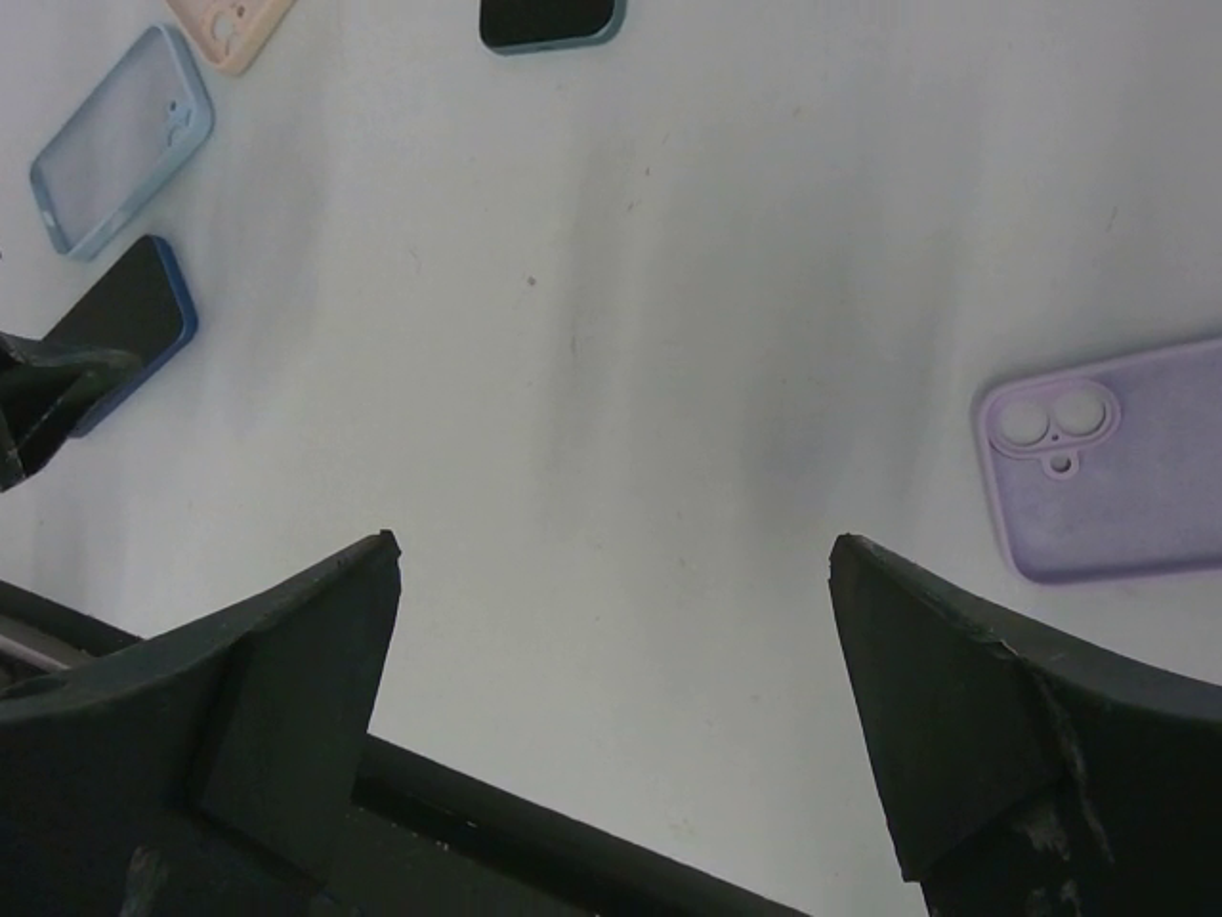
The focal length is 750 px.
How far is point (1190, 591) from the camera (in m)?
0.249
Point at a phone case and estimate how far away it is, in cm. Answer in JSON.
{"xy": [146, 115], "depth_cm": 43.9}
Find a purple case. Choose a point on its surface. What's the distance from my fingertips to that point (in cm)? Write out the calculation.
Where the fingertips would meet: pixel (613, 547), depth ≈ 14.9 cm
Purple case: pixel (1100, 453), depth ≈ 25.7 cm
Ahead = object depth − fingertip depth = 25.7 − 14.9 = 10.8 cm
Right of the fingertips ≈ 16.8 cm
Down from the fingertips ≈ -2.0 cm
Straight-line distance = √(ahead² + right² + down²) = √(10.8² + 16.8² + (-2.0)²) = 20.1 cm
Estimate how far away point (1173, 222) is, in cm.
24.6
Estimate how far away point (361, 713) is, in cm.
12.9
